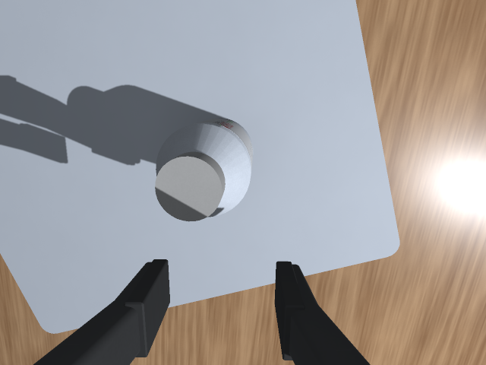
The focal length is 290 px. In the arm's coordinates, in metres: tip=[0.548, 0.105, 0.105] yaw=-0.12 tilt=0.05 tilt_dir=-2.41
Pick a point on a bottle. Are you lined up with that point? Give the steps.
Bottle: at (203, 169)
Going straight down, the gripper lands at: (240, 194)
Error right in the picture ~ -0.010 m
Error up in the picture ~ 0.046 m
Picture right, in the arm's axes = (cos(yaw), sin(yaw)) = (cos(-0.12), sin(-0.12)) = (0.993, -0.120)
Picture up, in the arm's axes = (-sin(yaw), cos(yaw)) = (0.120, 0.993)
Move = error right * picture right + error up * picture up = -0.010 * (0.993, -0.120) + 0.046 * (0.120, 0.993) = (-0.004, 0.047) m
Goal = tip + move = (0.548, 0.105) + (-0.004, 0.047) = (0.544, 0.152) m
Length of the move = sqrt((-0.004)**2 + 0.047**2) = 0.047 m
Lined up (within 0.02 m)? 0.047 >= 0.02, so no
